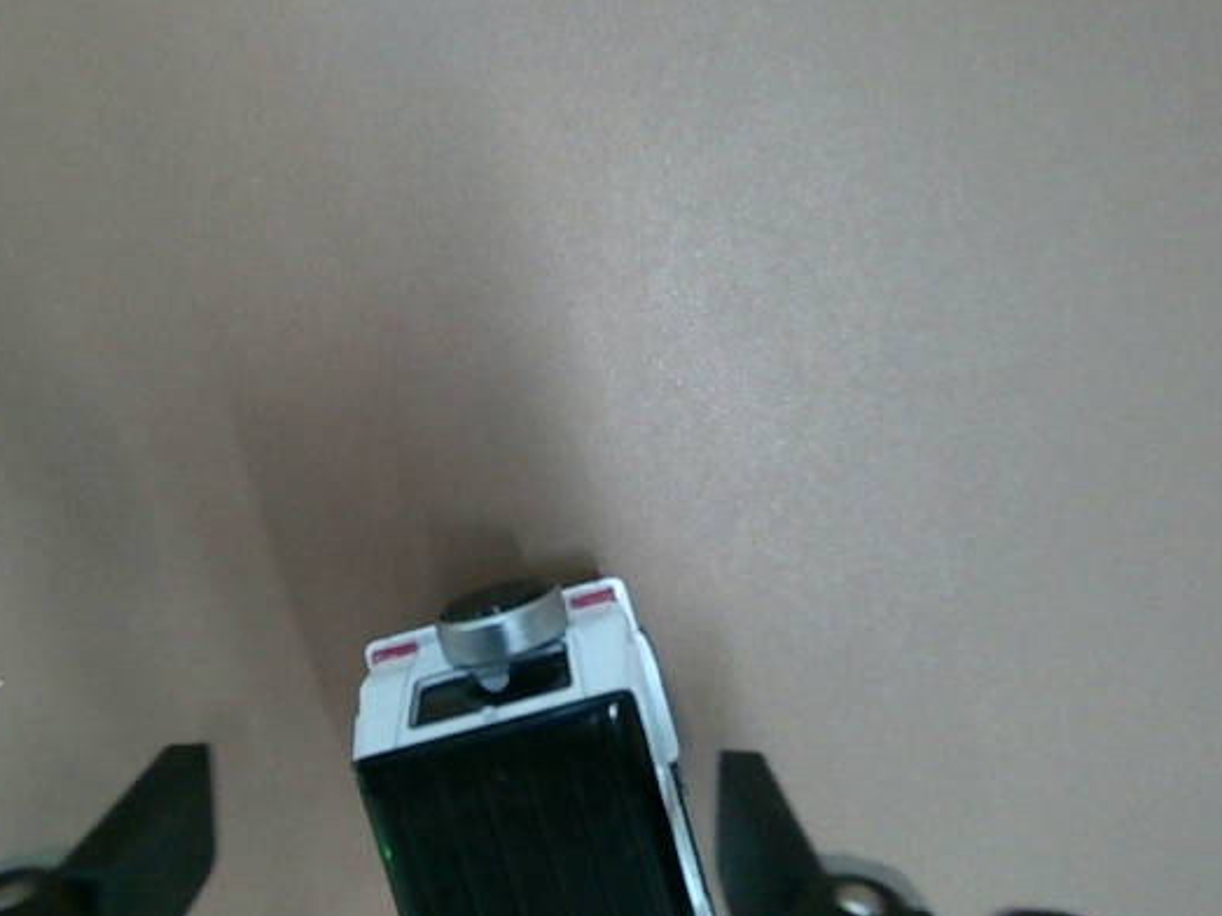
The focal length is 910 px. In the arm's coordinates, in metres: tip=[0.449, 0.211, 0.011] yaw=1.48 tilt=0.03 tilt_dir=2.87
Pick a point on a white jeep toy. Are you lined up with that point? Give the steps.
White jeep toy: at (524, 783)
Where the gripper would land: (474, 776)
Gap right in the image ~ 0.009 m
Gap up in the image ~ 0.013 m
Image right, in the arm's axes = (cos(yaw), sin(yaw)) = (cos(1.48), sin(1.48)) = (0.091, 0.996)
Image up, in the arm's axes = (-sin(yaw), cos(yaw)) = (-0.996, 0.091)
Move = gap right * image right + gap up * image up = 0.009 * (0.091, 0.996) + 0.013 * (-0.996, 0.091) = (-0.012, 0.010) m
Goal = tip + move = (0.449, 0.211) + (-0.012, 0.010) = (0.437, 0.221) m
Length of the move = sqrt((-0.012)**2 + 0.010**2) = 0.016 m
Lined up (within 0.02 m)? 0.016 < 0.02, so yes
